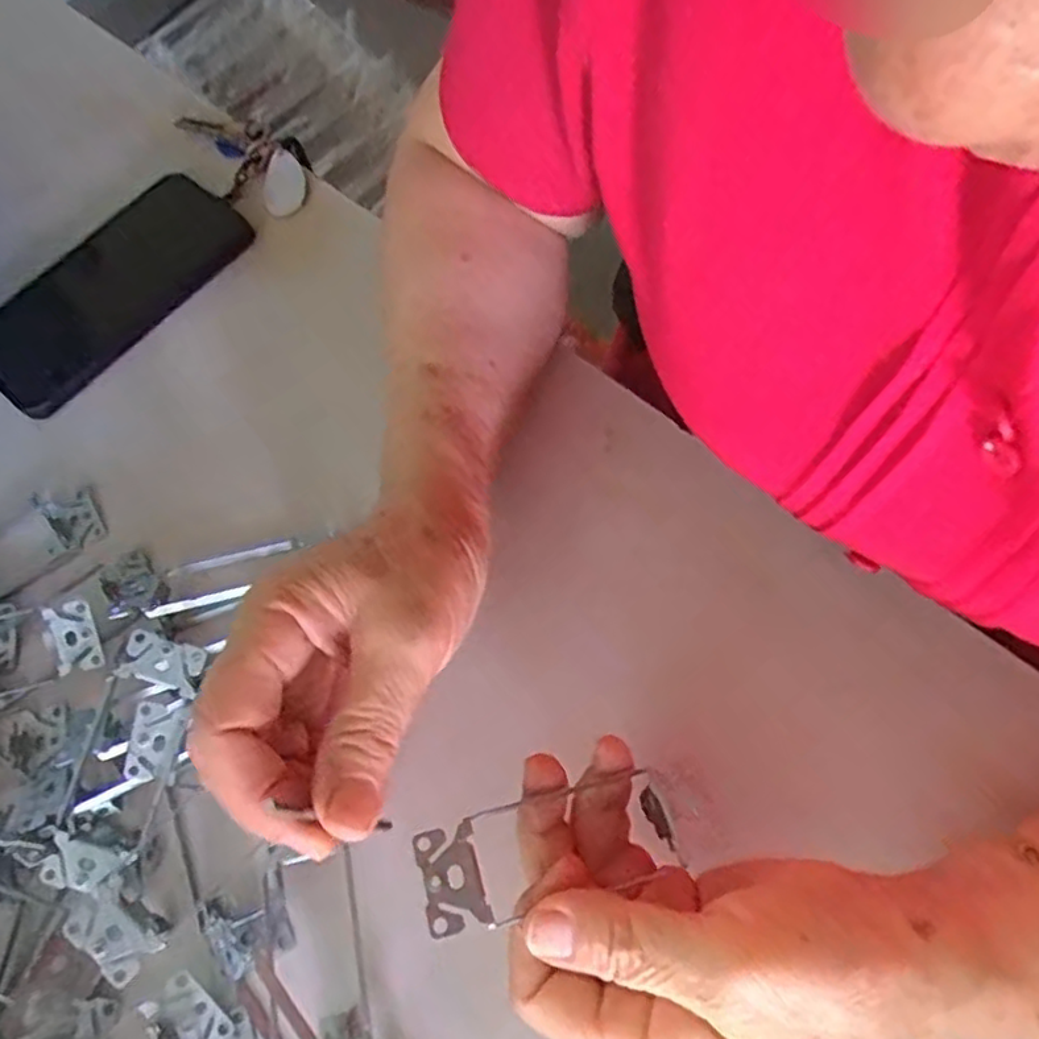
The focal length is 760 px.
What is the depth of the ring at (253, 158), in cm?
50.5
